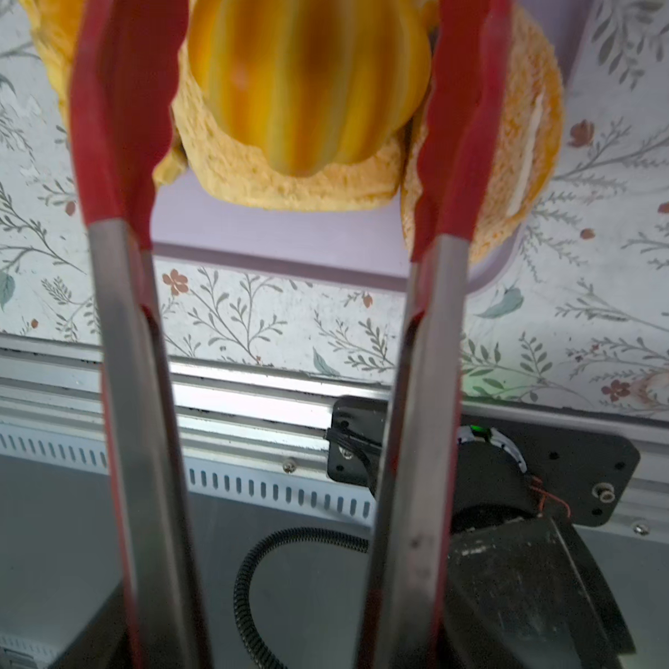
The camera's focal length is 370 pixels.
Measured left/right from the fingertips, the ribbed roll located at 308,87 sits 0.8 centimeters right.
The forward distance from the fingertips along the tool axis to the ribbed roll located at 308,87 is 8.1 centimeters.
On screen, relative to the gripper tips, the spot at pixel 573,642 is lower.
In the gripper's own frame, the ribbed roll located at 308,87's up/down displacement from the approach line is 9.8 centimeters up.
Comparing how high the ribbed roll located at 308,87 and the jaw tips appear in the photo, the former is higher.
